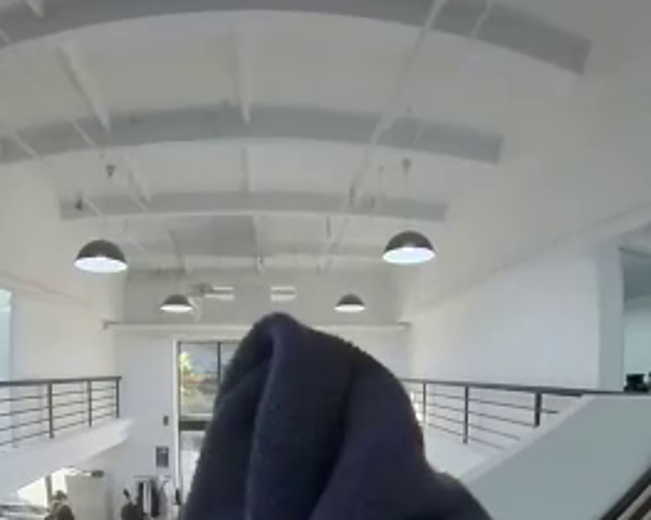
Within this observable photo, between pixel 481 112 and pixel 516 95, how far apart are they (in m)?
0.339

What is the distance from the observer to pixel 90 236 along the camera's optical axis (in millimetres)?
4941

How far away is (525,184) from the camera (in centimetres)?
330.8

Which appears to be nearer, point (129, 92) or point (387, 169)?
point (129, 92)

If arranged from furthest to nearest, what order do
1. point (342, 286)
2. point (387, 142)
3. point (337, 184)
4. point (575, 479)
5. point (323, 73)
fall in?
1. point (342, 286)
2. point (337, 184)
3. point (387, 142)
4. point (323, 73)
5. point (575, 479)

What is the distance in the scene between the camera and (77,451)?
3815 mm

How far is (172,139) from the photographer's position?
3.258 m

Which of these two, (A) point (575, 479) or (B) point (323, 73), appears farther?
(B) point (323, 73)

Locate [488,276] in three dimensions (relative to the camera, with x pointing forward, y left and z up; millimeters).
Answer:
(3821, -1680, -101)

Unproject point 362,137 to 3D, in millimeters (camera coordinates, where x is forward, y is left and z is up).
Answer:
(3476, -324, 1092)

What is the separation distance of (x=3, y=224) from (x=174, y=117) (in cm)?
200.6

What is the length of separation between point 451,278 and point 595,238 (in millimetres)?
2305

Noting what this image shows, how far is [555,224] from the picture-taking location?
2879 mm

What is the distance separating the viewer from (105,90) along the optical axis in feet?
9.368

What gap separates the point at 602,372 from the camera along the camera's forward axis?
2355 millimetres

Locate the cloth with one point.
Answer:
(335,516)

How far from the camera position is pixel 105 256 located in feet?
9.036

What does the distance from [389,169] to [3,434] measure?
5.023 meters
